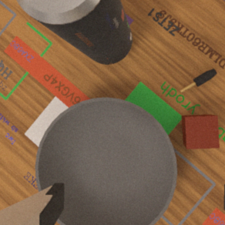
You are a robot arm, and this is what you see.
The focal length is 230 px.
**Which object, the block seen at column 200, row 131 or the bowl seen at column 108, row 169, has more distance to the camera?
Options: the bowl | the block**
the bowl

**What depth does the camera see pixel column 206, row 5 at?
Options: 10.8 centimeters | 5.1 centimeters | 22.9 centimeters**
22.9 centimeters

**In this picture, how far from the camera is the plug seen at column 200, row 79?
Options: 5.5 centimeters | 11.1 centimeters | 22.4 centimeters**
22.4 centimeters

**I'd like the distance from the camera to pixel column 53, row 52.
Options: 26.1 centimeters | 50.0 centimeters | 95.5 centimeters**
26.1 centimeters

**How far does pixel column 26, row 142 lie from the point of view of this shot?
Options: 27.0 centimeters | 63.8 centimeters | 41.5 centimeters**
27.0 centimeters

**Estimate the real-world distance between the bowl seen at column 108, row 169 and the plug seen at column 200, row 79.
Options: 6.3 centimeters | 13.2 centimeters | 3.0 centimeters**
13.2 centimeters

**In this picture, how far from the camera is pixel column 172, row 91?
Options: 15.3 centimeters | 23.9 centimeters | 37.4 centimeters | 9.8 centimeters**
23.9 centimeters

